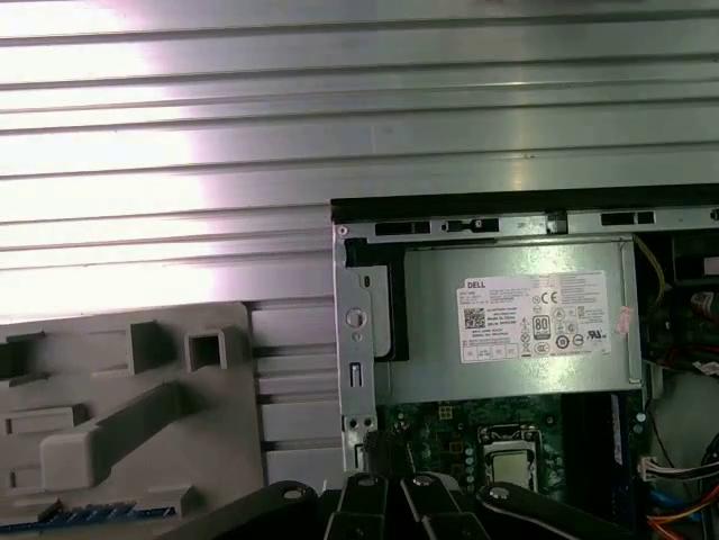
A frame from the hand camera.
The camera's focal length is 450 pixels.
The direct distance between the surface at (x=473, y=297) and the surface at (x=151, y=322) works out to 270 mm.
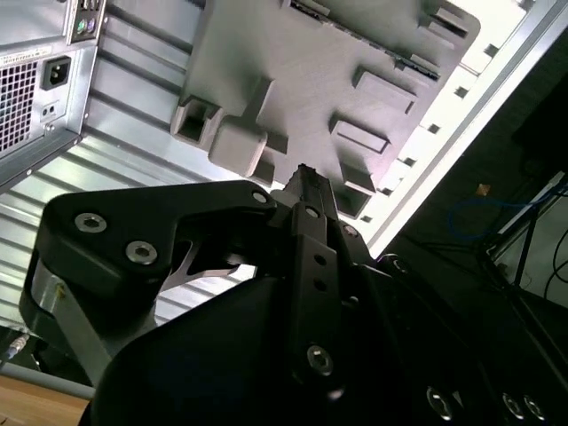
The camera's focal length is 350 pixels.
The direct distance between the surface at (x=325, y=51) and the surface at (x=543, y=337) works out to 1103 mm.
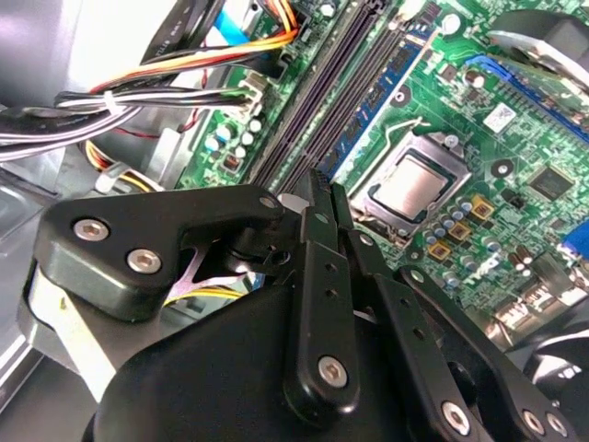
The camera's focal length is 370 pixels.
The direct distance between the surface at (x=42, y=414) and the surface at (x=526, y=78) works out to 292 mm.
